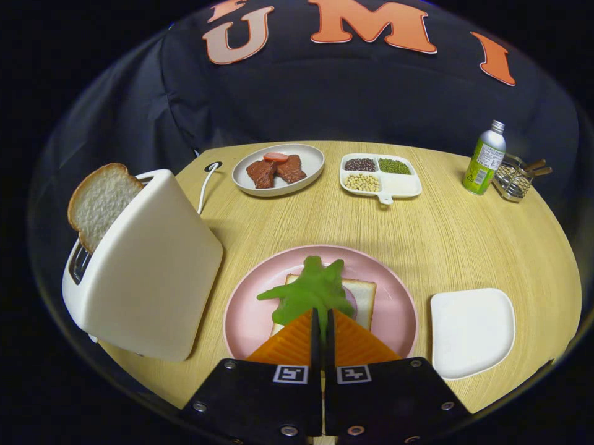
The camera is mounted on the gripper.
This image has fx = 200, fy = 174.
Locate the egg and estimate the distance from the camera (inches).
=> I don't see any egg in this image.
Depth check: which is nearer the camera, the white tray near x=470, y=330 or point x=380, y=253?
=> The white tray near x=470, y=330.
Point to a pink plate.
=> x=244, y=318
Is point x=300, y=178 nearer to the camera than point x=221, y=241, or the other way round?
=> Point x=221, y=241.
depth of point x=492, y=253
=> 8.2 in.
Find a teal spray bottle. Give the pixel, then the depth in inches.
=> I don't see any teal spray bottle in this image.
